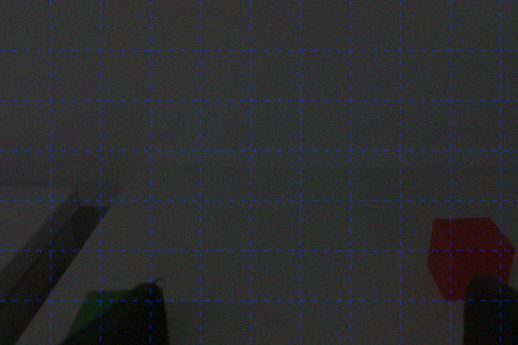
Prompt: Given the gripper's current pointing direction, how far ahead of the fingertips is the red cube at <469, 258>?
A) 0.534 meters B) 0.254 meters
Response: B)

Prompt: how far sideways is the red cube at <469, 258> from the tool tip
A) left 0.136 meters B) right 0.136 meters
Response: B)

